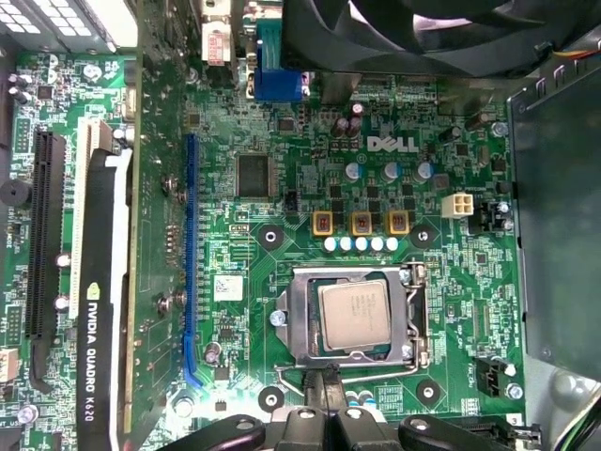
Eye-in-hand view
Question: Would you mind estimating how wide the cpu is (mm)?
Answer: My estimate is 31 millimeters.

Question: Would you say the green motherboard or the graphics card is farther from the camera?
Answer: I think the green motherboard.

